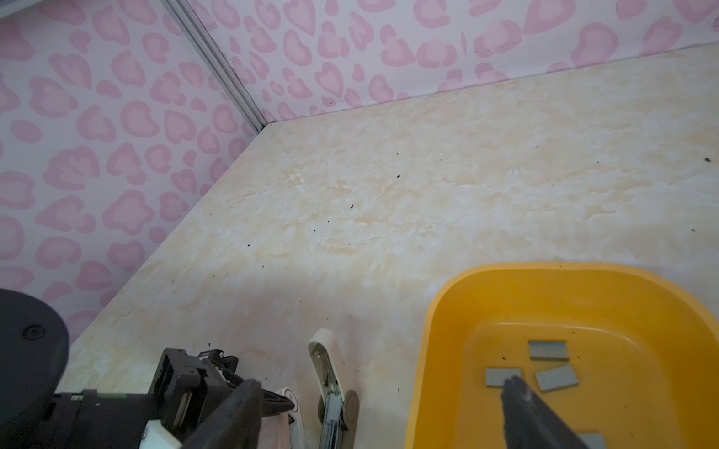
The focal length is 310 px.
* **pixel [599, 0] depth estimate:** 40 centimeters
* **measured depth of pixel [424, 24]:** 53 centimeters
* **pixel [513, 220] or pixel [269, 115] in front:** pixel [513, 220]
* **closer one (pixel [672, 176], pixel [650, 104]):** pixel [672, 176]
